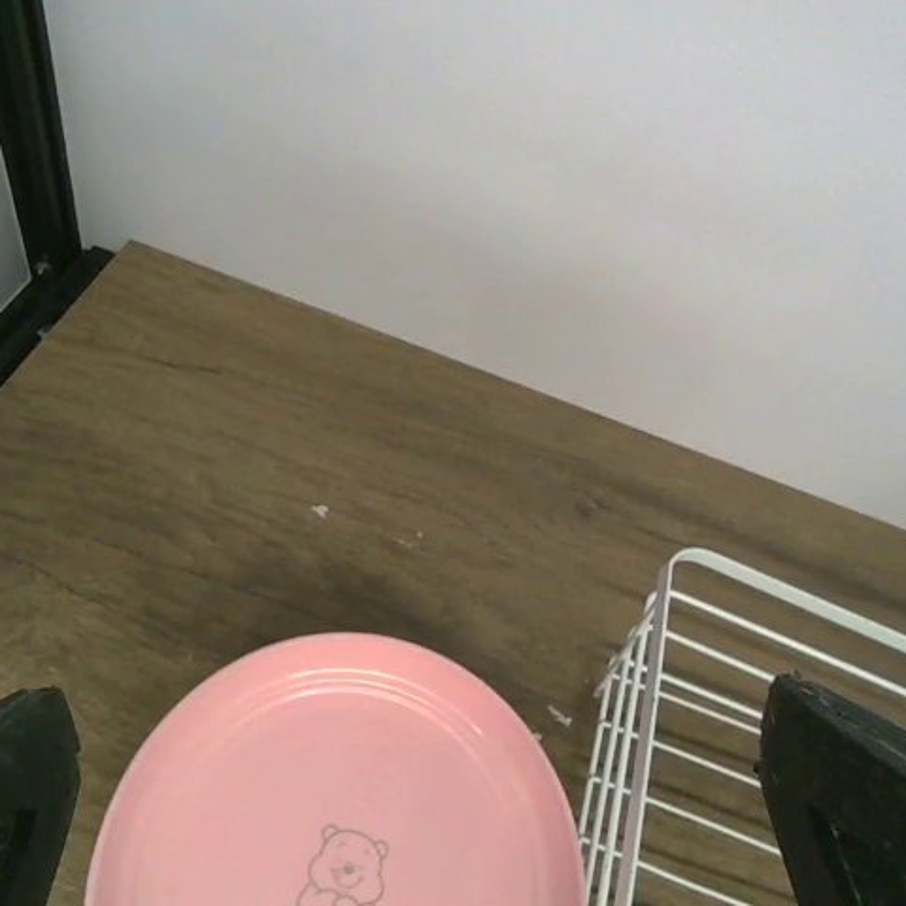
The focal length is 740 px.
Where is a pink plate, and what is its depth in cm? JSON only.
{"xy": [336, 769], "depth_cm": 33.2}
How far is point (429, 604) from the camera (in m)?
0.438
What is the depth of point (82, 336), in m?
0.490
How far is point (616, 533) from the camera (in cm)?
49.9
